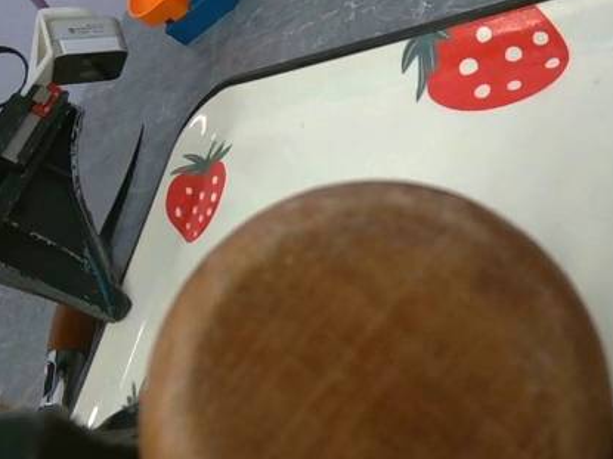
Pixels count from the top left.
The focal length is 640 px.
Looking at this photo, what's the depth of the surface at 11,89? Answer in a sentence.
The z-distance from the camera to the surface at 11,89 is 66.8 cm.

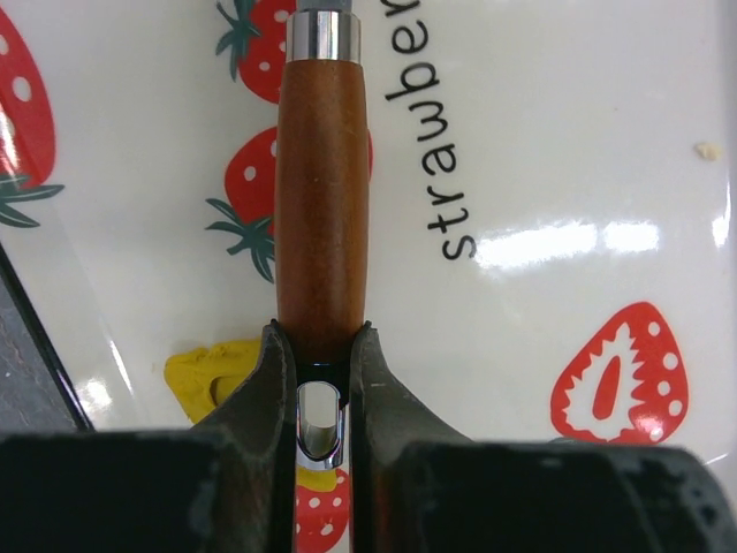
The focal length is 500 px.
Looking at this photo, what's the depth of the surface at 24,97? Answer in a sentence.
The z-distance from the camera to the surface at 24,97 is 16.6 cm.

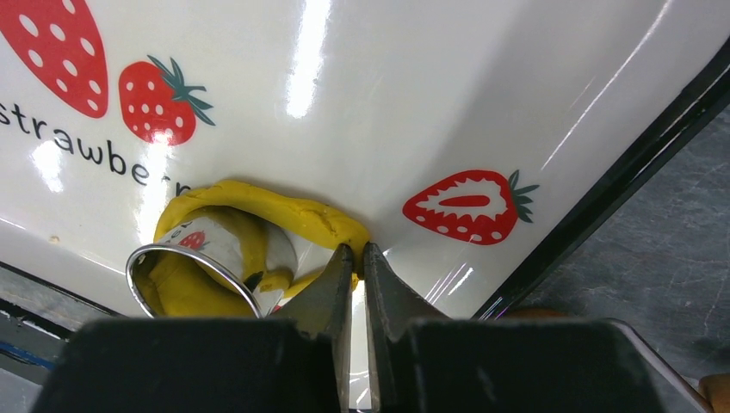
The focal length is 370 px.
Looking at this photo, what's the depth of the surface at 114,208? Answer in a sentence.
The z-distance from the camera to the surface at 114,208 is 18.1 cm.

